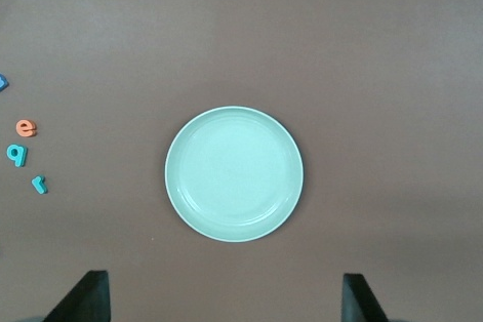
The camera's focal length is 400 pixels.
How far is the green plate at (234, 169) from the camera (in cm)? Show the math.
Physical span ≈ 19.8 cm
Edges: (165, 174), (303, 174)
Apparent span = 303 - 165 = 138 px
Depth = focal length × physical span / apparent span = 400 × 19.8 / 138 = 57.4 cm
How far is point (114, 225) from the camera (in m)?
0.612
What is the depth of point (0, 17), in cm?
58.0
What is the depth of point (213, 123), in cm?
57.8
